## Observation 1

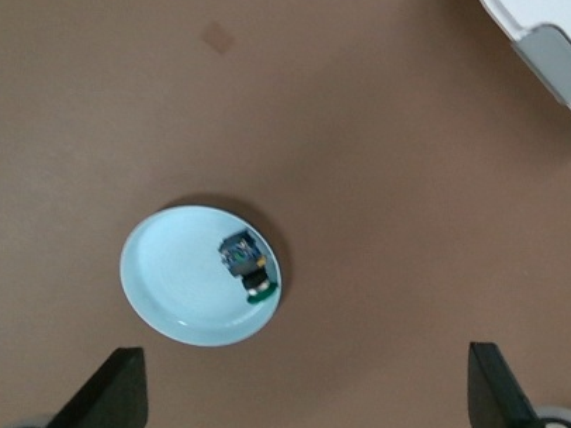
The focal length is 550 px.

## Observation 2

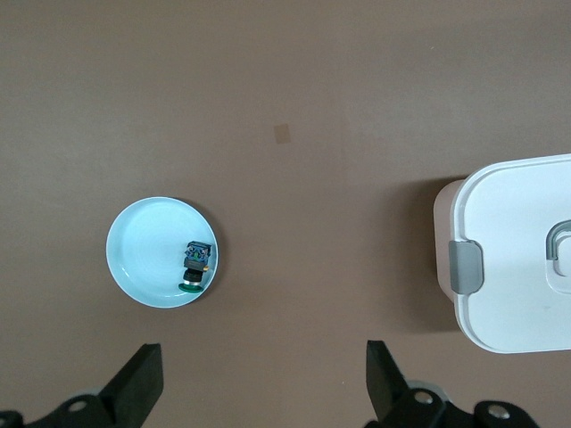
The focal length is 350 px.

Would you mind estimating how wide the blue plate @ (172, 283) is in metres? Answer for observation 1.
0.185 m.
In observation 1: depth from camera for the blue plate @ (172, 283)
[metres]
0.648 m.
